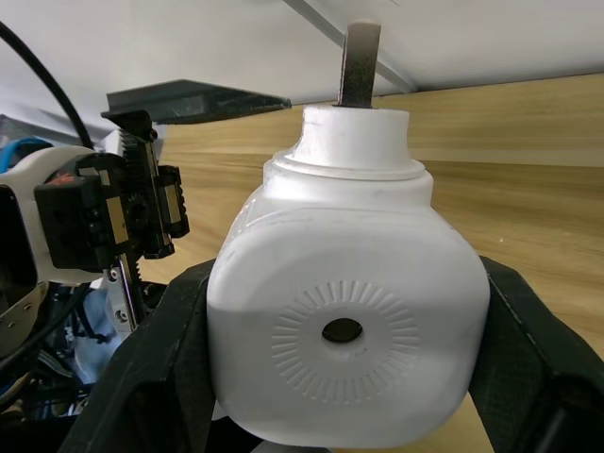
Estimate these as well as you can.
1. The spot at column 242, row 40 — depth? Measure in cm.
Estimated at 28.5 centimeters.
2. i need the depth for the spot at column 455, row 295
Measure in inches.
2.7 inches.
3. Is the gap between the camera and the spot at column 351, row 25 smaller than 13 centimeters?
Yes.
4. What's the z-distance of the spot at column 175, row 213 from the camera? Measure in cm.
The camera is 17.9 centimeters from the spot at column 175, row 213.
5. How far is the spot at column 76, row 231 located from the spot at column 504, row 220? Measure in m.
They're about 0.230 meters apart.
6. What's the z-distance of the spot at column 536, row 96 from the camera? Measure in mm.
The camera is 223 millimeters from the spot at column 536, row 96.
